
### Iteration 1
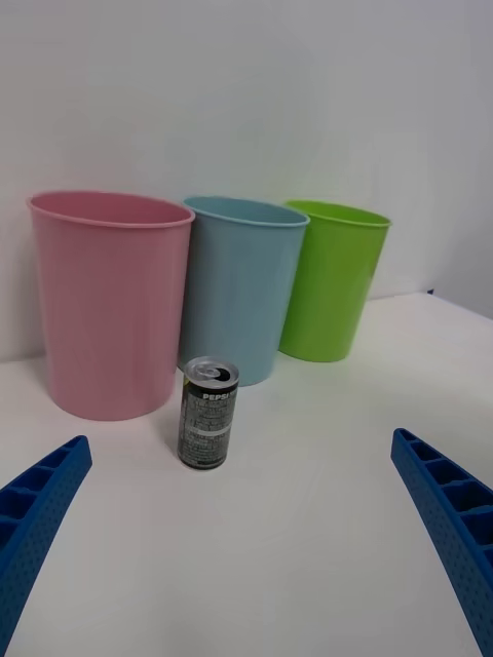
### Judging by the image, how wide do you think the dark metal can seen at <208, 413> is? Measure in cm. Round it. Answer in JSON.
{"result_cm": 5}


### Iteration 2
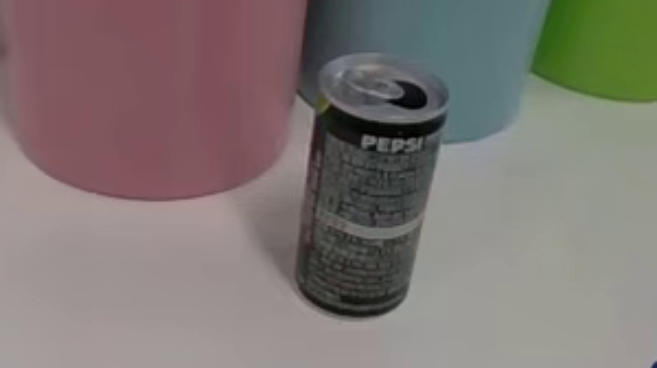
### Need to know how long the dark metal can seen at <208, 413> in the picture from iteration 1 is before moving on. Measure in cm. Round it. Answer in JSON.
{"result_cm": 11}

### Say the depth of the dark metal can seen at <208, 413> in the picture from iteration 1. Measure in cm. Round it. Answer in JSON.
{"result_cm": 37}

